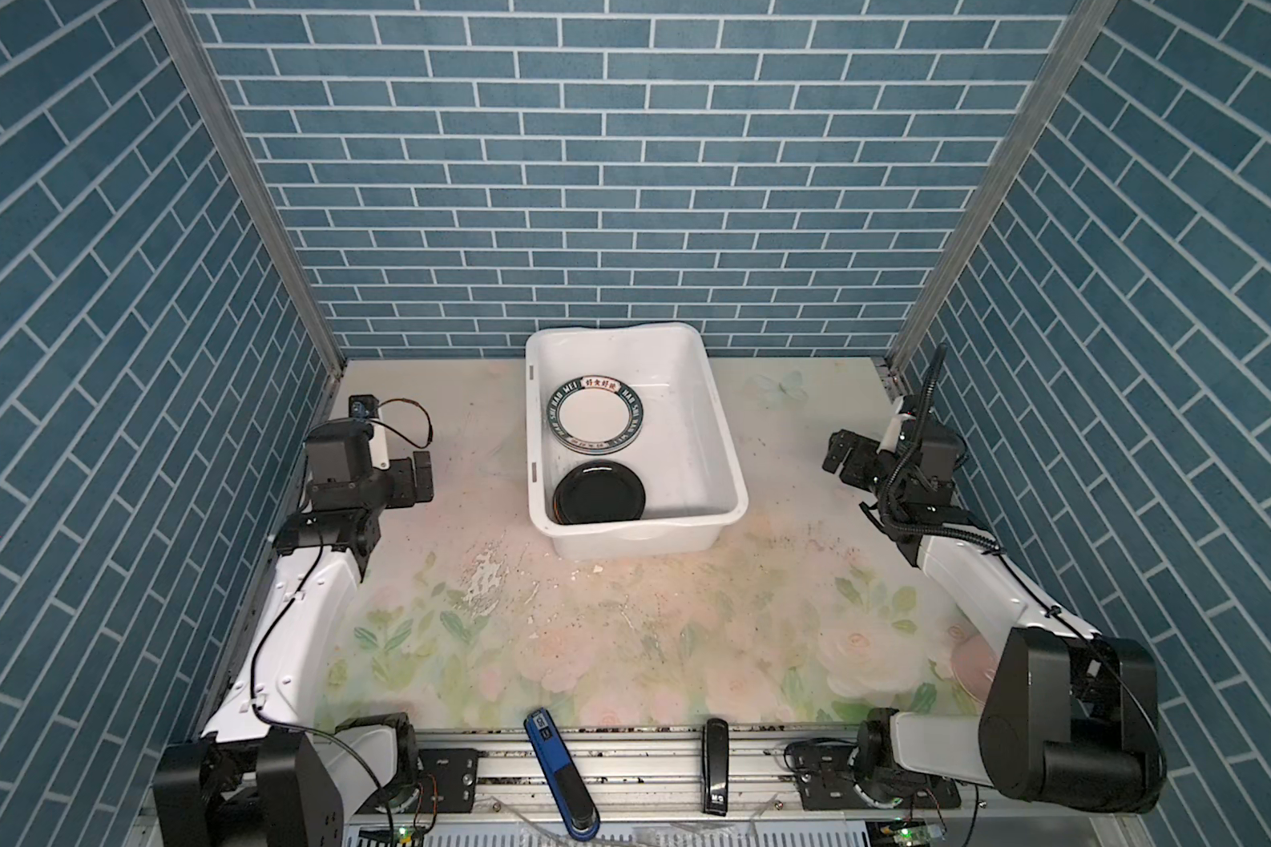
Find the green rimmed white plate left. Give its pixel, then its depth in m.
(591, 414), 1.117 m
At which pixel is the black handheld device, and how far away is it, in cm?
(716, 736), 75.0 cm
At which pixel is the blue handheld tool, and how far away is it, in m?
(579, 813), 0.680 m
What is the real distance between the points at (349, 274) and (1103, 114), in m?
1.19
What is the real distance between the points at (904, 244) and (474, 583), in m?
0.95
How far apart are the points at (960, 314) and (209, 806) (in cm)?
123.4
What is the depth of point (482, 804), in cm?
73.5
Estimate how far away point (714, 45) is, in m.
0.81
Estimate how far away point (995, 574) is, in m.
0.54
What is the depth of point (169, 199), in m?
0.79
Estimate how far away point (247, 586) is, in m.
0.96
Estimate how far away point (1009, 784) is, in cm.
44.1
